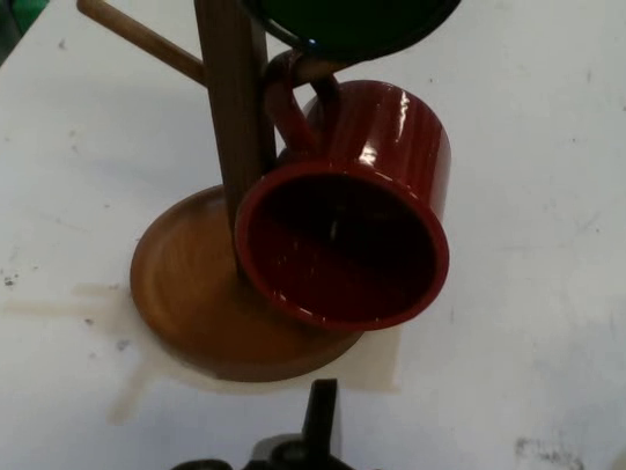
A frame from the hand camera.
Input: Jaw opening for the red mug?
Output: 81 millimeters
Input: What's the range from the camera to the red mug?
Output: 389 millimeters
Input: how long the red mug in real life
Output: 125 millimeters
